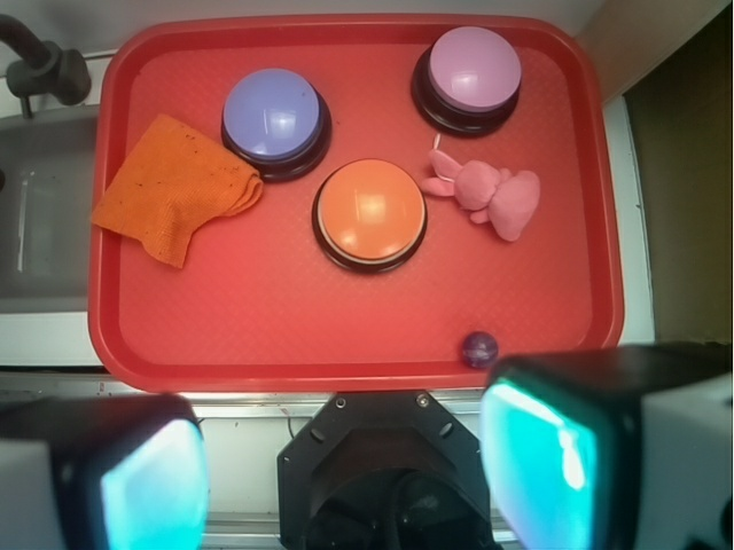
The breadth of the orange button at x=369, y=211 is about 8.2 centimeters.
Taking depth into account, the orange button at x=369, y=211 and the tray at x=287, y=331 are 11.1 centimeters apart.
In this image, the depth of the orange button at x=369, y=211 is roughly 26.3 centimeters.
Measured from the camera, the tray at x=287, y=331 is 29.1 centimeters away.
